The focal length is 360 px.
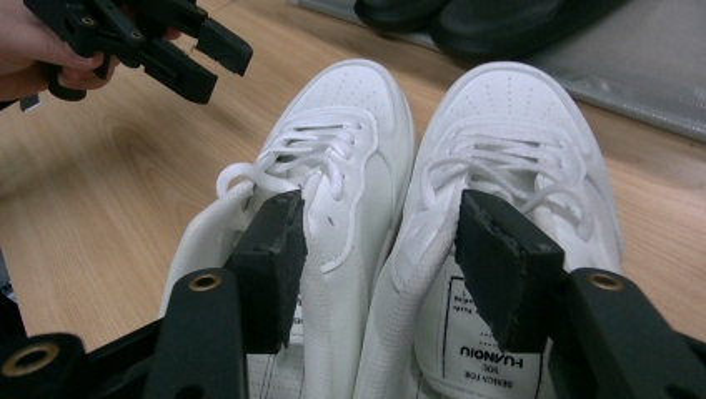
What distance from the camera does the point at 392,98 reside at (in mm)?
222

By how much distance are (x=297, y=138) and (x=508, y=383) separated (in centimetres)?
14.1

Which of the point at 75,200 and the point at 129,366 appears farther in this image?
the point at 75,200

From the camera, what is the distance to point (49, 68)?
0.26 m

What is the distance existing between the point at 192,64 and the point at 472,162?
17.1cm

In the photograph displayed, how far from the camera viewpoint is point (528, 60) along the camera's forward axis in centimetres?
28.9

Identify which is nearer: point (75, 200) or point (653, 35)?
point (653, 35)

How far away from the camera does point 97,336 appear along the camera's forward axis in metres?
0.23

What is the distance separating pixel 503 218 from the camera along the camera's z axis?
0.276ft

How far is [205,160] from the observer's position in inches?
12.01

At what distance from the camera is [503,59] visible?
276 millimetres

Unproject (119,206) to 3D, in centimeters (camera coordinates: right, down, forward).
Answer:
(-19.0, 0.7, 29.4)

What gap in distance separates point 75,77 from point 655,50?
1.375 ft

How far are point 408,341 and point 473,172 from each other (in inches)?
2.73

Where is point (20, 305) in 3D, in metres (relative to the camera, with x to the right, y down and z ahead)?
(-0.236, 0.076, 0.256)

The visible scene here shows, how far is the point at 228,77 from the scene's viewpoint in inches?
14.61

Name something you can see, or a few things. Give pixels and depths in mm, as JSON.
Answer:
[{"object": "shoes", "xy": [352, 105], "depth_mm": 210}]

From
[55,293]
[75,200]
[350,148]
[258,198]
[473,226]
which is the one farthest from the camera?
[75,200]
